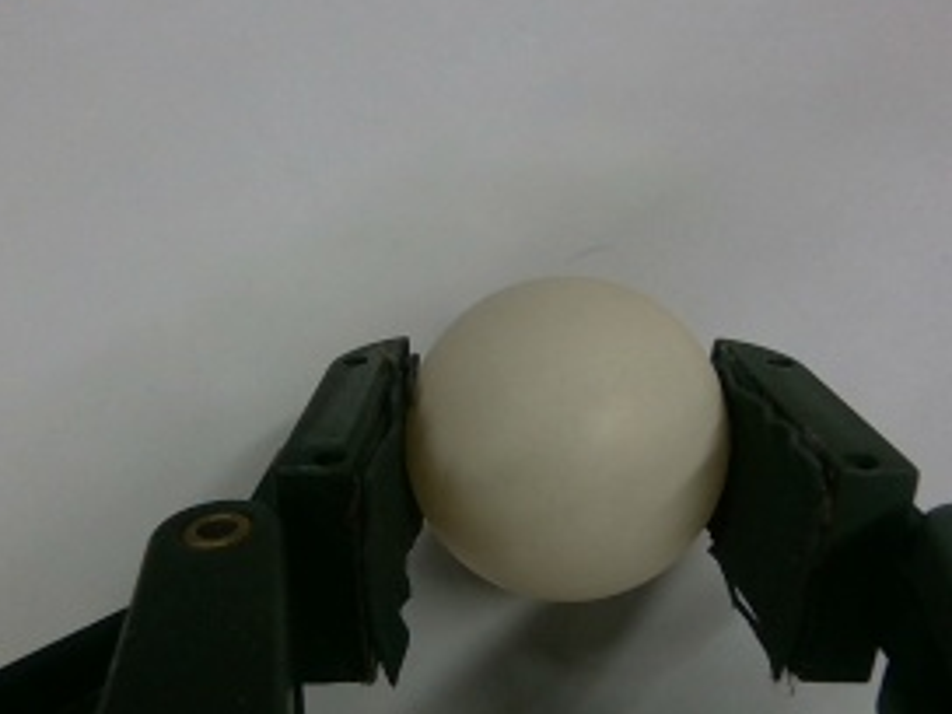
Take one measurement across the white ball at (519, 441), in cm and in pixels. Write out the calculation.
Actual span ≈ 3.3 cm
Endpoints: (407, 441), (726, 441)
Span in pixels = 726 - 407 = 319 px
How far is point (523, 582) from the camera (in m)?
0.080
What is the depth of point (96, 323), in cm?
13.2
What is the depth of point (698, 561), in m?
0.111
